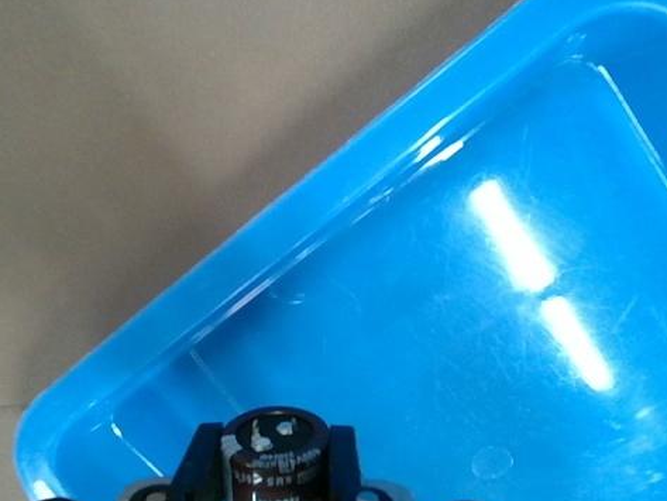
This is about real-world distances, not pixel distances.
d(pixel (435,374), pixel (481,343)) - 2.0 cm
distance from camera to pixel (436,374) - 20.3 cm
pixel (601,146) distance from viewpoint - 18.2 cm
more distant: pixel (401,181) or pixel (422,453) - Pixel (422,453)
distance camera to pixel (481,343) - 20.0 cm
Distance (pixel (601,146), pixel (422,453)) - 12.9 cm
